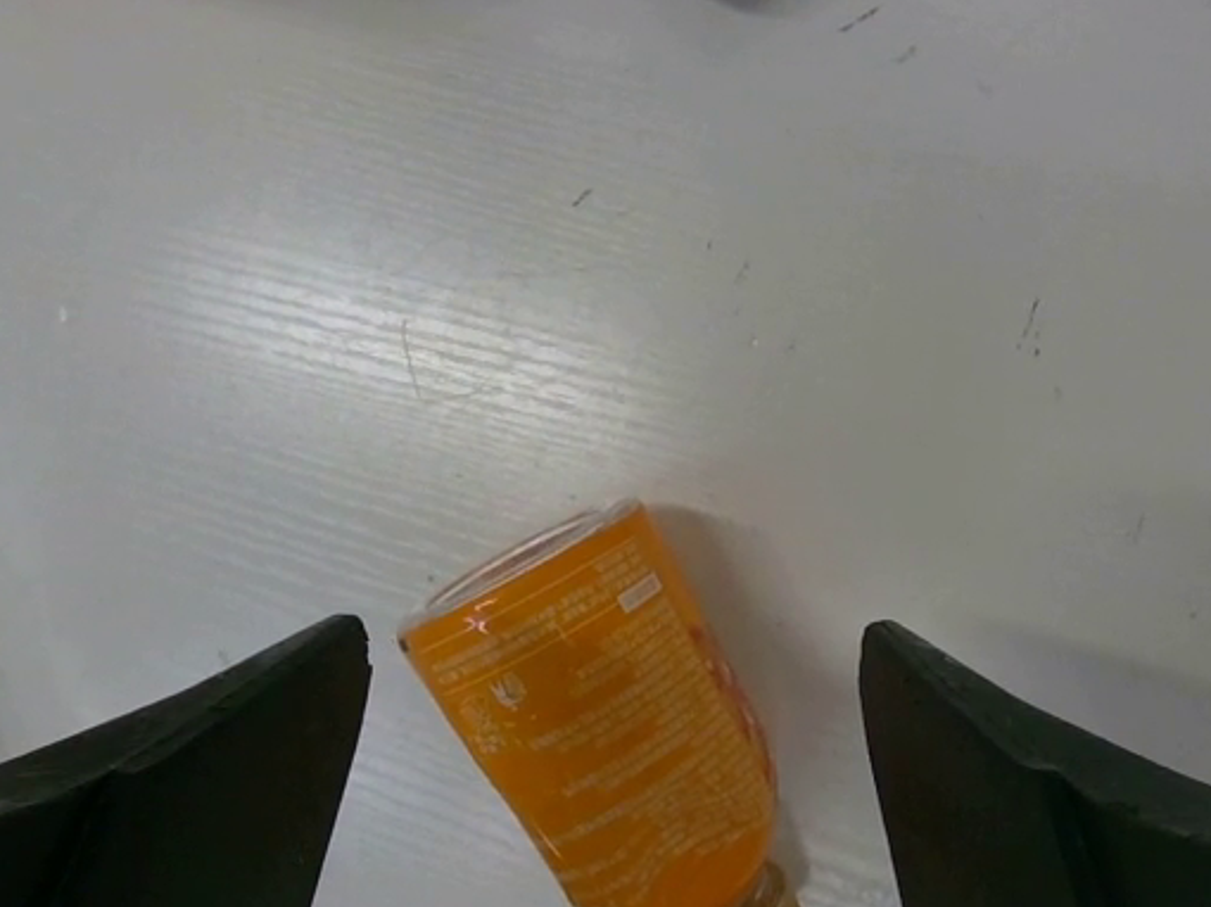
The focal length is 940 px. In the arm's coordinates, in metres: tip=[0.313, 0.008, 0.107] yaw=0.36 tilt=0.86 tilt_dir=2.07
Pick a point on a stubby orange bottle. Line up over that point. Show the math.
Stubby orange bottle: at (568, 658)
Spot straight below the gripper: (649, 612)
Offset right in the image ≈ -0.015 m
Offset up in the image ≈ -0.008 m
Image right, in the arm's axes = (cos(yaw), sin(yaw)) = (cos(0.36), sin(0.36)) = (0.936, 0.352)
Image up, in the arm's axes = (-sin(yaw), cos(yaw)) = (-0.352, 0.936)
Move = offset right * image right + offset up * image up = -0.015 * (0.936, 0.352) + (-0.008) * (-0.352, 0.936) = (-0.011, -0.013) m
Target = tip + move = (0.313, 0.008) + (-0.011, -0.013) = (0.302, -0.005) m
Length of the move = sqrt((-0.011)^2 + (-0.013)^2) = 0.017 m
Lined up before moving (within 0.02 m)? 0.017 < 0.02, so yes
